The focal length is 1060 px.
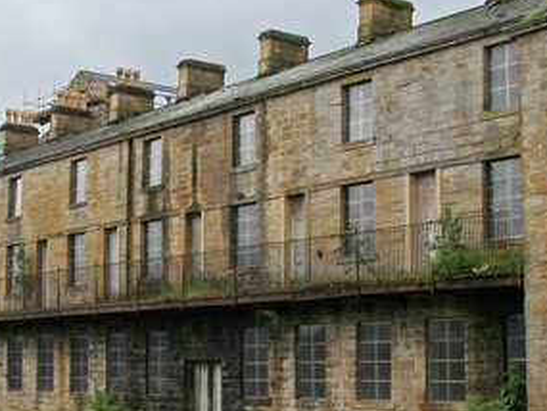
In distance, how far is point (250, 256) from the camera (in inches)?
890

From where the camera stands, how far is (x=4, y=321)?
2880cm

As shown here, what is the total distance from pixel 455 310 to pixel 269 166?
5884mm

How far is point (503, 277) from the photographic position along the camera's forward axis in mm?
16716

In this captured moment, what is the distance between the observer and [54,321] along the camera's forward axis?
2777 centimetres

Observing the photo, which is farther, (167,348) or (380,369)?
(167,348)

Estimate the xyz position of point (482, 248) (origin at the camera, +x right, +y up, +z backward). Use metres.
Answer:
(3.51, -0.73, -18.12)

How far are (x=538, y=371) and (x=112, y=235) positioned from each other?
13.9 metres

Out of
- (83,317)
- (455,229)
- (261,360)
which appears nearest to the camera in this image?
(455,229)

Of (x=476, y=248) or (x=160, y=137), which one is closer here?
(x=476, y=248)

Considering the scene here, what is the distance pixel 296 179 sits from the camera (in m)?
21.7

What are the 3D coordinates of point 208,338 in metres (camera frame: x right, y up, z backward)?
(-1.44, -2.93, -23.13)

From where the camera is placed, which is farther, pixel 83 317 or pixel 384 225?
pixel 83 317

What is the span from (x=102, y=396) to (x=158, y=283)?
3008 millimetres

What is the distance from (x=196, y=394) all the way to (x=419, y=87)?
8642mm

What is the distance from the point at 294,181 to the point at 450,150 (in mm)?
3889

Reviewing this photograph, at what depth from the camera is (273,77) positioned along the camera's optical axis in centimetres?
2546

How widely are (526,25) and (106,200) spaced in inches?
533

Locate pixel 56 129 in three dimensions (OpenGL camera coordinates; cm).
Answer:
(-712, 249, -3442)

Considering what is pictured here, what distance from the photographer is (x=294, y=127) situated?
22.0m

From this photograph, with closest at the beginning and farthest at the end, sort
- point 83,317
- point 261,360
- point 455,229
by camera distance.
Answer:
point 455,229 < point 261,360 < point 83,317

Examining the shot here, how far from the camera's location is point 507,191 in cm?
1813

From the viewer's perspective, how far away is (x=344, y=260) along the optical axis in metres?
20.4
